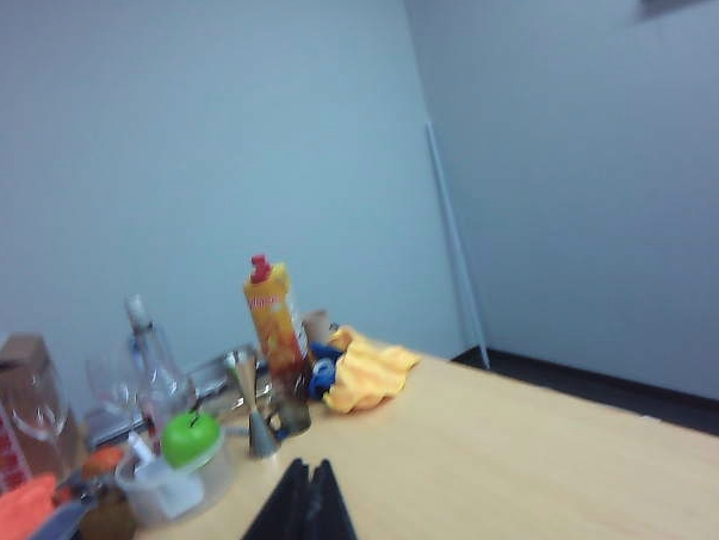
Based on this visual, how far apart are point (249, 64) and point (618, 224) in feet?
4.80

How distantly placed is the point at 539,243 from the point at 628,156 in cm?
51.5

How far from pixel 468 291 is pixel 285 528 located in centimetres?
266.3

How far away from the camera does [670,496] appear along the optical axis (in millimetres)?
550

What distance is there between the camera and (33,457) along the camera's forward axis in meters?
0.85

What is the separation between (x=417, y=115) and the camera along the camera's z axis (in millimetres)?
2504

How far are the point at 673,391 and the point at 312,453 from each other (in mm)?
1653

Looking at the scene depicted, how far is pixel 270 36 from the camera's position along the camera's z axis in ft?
6.87

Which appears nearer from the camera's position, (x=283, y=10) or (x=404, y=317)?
(x=283, y=10)

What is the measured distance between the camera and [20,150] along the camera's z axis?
1.68 m

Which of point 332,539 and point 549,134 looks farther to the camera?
point 549,134

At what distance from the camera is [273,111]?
211.9cm

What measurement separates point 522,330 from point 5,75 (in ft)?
7.11

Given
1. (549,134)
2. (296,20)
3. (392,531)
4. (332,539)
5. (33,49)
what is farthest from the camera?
(296,20)

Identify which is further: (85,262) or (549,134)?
(549,134)

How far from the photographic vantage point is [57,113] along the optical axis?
1.73 meters

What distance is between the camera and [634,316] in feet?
6.51

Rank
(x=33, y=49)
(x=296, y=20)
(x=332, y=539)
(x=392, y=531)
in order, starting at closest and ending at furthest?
(x=332, y=539), (x=392, y=531), (x=33, y=49), (x=296, y=20)

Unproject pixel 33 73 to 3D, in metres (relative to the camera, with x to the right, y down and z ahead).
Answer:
(-1.005, -0.608, 1.691)

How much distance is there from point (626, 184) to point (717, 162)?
0.911 ft

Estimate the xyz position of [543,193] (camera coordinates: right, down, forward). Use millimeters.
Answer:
(710, -295, 2095)

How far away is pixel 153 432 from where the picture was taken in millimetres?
873

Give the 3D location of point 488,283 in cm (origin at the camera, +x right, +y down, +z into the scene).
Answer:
(60.1, 6.1, 252.1)
